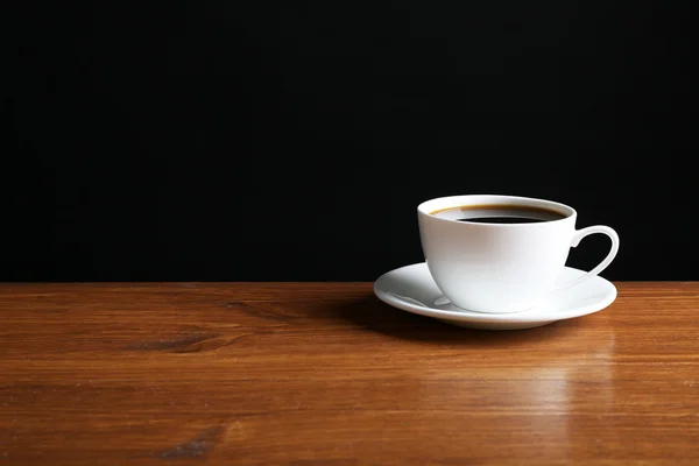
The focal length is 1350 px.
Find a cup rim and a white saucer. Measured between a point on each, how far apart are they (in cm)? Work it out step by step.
Cup rim: pixel (489, 199), depth ≈ 87.1 cm
White saucer: pixel (432, 299), depth ≈ 86.4 cm
Difference across the image ≈ 7.4 cm
Depth difference = 87.1 - 86.4 = 0.7 cm
Distance = √(difference across the image² + depth difference²) = √(7.4² + 0.7²) = 7.4 cm
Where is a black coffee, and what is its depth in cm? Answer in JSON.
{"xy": [499, 214], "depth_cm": 86.1}
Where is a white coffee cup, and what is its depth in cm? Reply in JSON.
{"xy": [501, 253], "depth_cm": 80.2}
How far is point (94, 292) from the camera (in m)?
0.907
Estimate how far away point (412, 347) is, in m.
0.794
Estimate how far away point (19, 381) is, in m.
0.743
